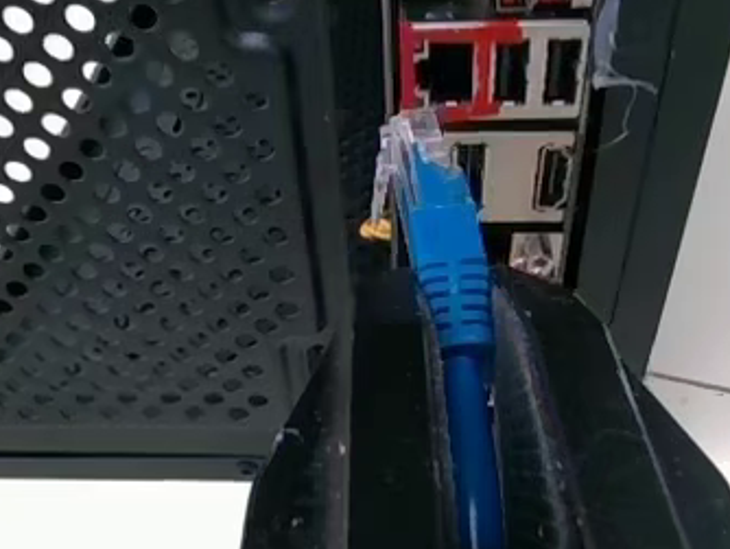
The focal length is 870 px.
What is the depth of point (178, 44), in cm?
14.1
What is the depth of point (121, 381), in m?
0.20
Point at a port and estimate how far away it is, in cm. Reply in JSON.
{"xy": [564, 53], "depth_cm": 14.3}
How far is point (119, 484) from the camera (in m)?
0.22
